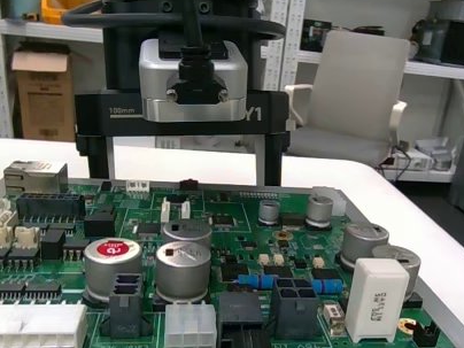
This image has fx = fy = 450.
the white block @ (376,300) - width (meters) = 0.015
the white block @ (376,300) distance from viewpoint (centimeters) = 13.0
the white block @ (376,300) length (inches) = 0.9
